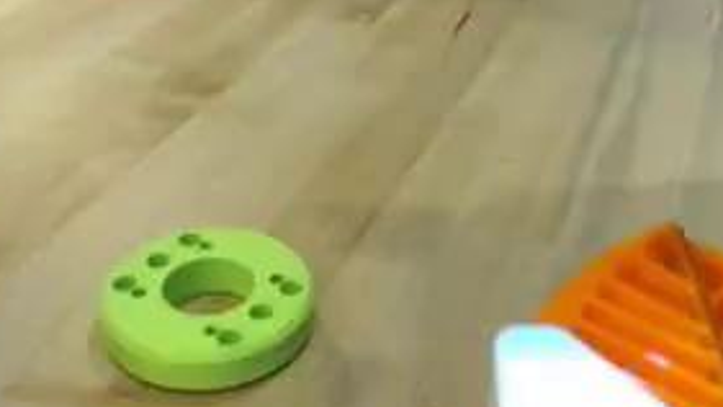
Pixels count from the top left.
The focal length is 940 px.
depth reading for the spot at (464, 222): 0.480 m.
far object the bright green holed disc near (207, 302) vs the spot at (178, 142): The spot at (178, 142).
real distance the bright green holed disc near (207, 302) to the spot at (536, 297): 0.150 m.
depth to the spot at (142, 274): 0.411 m.
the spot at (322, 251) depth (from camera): 0.460 m.
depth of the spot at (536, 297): 0.433 m.
